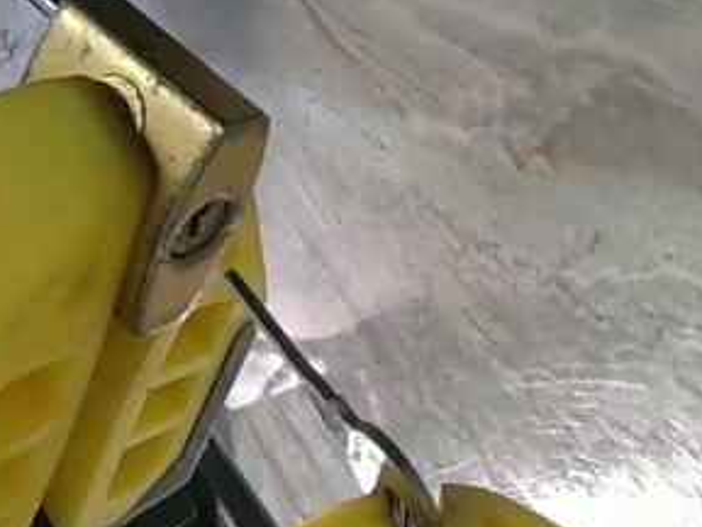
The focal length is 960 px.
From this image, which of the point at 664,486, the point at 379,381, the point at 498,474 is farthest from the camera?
the point at 379,381

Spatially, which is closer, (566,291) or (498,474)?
(566,291)

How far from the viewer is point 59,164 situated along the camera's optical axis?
9.5 cm

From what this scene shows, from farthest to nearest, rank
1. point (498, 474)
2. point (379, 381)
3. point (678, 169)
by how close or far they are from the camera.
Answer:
point (379, 381)
point (498, 474)
point (678, 169)

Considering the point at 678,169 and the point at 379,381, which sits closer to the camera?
the point at 678,169

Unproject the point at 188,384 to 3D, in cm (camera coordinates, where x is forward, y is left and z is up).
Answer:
(13.0, 2.1, -1.6)

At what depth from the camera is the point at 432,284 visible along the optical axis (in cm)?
15.2

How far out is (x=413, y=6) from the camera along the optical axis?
12.9 cm

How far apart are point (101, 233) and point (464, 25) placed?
0.170ft

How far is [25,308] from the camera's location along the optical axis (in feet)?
0.30

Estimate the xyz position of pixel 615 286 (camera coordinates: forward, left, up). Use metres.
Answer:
(0.106, -0.030, -0.003)

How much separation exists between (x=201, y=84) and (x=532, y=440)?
71mm

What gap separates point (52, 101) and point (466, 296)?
0.07 metres

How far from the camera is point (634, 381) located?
108 millimetres

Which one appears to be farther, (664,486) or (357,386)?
(357,386)

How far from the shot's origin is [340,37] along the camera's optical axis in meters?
0.15

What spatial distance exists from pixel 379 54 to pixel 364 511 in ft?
0.25

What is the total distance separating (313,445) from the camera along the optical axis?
0.25 m

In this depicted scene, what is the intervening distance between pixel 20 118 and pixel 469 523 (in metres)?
0.06

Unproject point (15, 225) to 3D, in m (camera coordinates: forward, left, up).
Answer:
(0.094, 0.032, 0.004)

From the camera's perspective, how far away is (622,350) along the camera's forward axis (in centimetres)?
10.8

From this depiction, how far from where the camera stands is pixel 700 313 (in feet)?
0.31
